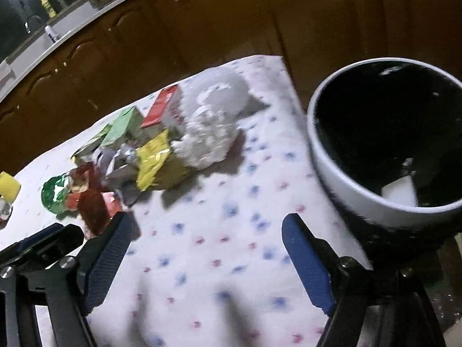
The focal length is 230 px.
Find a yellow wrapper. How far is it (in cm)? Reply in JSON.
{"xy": [161, 168], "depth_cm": 22.5}
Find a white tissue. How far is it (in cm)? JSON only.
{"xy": [211, 131], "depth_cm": 22.3}
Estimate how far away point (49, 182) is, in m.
0.315
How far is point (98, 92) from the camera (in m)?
1.364
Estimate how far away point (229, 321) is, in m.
0.129
